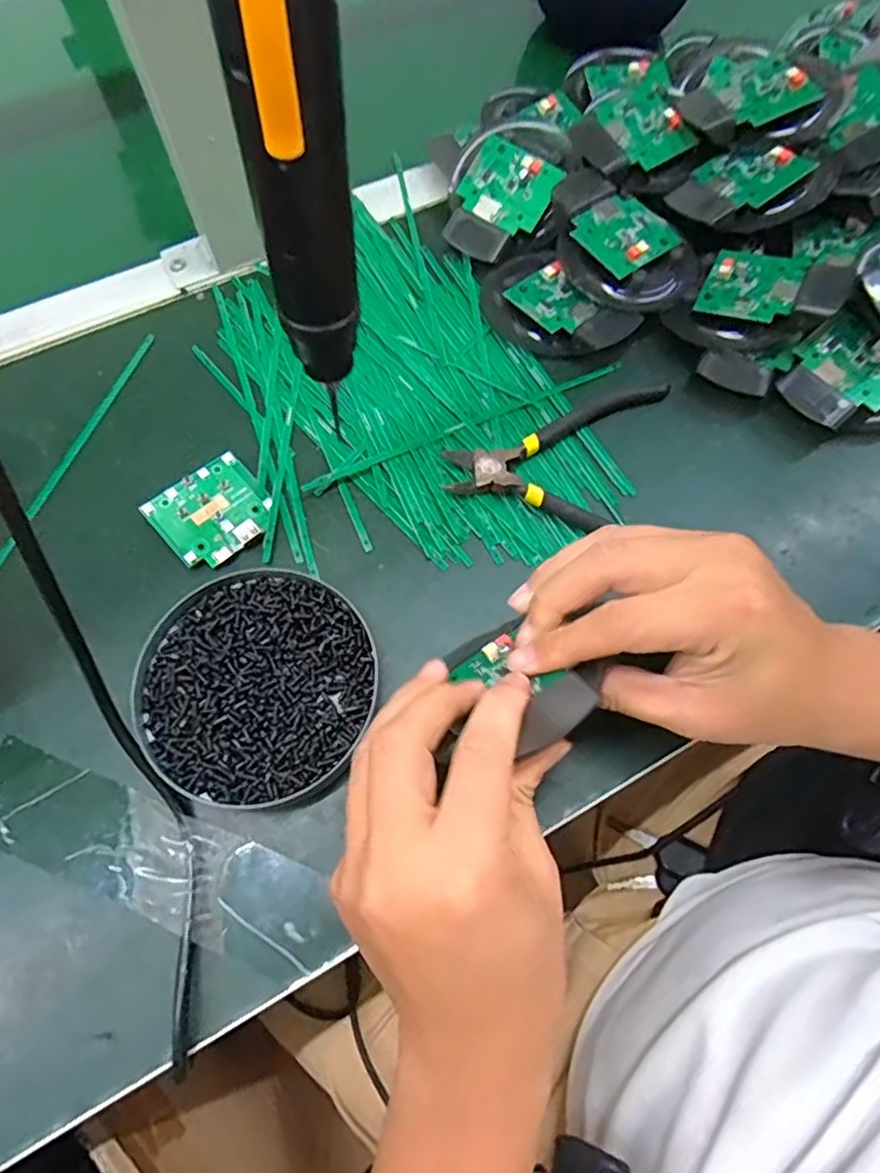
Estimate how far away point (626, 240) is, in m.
0.38
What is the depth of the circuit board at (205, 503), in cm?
35.0
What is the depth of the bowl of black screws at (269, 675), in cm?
30.7
